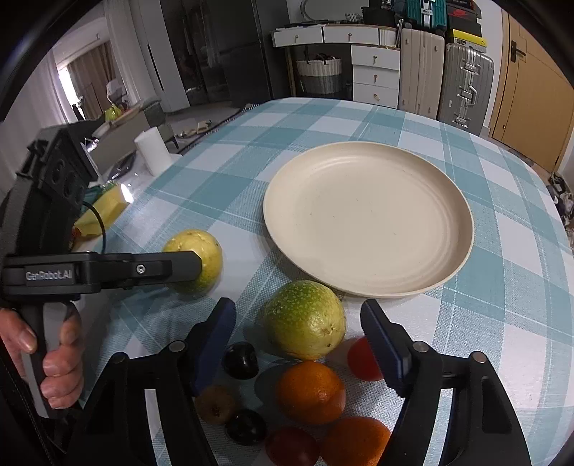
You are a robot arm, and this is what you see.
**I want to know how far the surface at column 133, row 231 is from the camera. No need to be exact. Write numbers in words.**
two hundred thirty-nine millimetres

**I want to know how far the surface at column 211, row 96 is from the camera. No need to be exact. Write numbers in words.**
one thousand nine hundred forty-nine millimetres

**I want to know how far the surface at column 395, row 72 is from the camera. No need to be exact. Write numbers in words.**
one thousand six millimetres

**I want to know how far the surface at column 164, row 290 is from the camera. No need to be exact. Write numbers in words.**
one hundred eighty millimetres

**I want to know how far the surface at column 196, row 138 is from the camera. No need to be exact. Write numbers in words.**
one thousand four hundred fifty-nine millimetres

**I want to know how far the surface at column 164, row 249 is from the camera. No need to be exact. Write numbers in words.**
one hundred thirty-eight millimetres

